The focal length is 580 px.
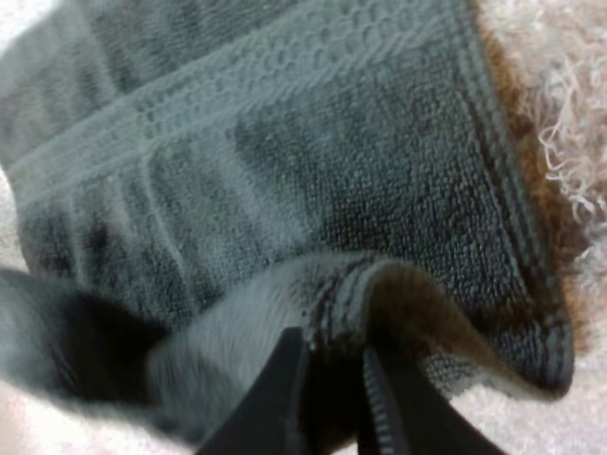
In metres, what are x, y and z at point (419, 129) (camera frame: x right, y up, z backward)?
(0.024, 0.024, -0.129)

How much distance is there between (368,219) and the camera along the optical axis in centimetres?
14.2

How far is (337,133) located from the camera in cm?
14.0

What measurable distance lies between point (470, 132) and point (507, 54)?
0.041 meters

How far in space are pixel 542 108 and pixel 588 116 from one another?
11mm

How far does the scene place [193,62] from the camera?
6.52 inches

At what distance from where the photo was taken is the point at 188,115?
0.169 m

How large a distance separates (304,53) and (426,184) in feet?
0.145

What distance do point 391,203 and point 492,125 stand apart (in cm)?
3.0

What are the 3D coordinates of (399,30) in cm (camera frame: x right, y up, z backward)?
(1.9, 4.4, -12.6)

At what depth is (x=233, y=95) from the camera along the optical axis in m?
0.158

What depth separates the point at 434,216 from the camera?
0.434 feet

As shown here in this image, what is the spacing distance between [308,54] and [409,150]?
0.035 meters

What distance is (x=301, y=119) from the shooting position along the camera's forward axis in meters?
0.145

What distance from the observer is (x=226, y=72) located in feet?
0.522

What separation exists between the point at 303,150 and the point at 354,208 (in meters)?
0.020

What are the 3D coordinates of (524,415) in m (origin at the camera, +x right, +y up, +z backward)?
(0.067, -0.056, -0.181)

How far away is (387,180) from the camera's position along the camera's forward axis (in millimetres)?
136
